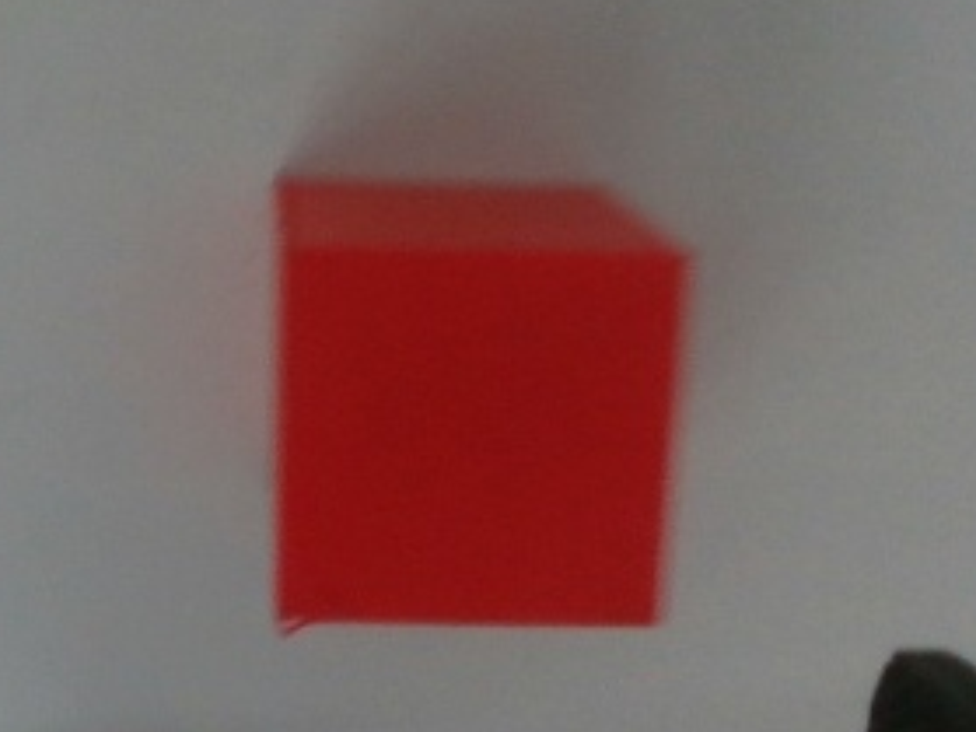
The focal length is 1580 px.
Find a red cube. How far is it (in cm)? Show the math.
Position in the image: (474, 404)
Endpoints: (274, 394), (680, 394)
Size in the image = 680 - 274 = 406 px
Actual size ~ 4.8 cm
Depth = focal length * actual size / size in the image = 1580 * 4.8 / 406 = 18.7 cm
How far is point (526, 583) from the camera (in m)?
0.191
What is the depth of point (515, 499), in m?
0.187
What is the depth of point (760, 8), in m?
0.233
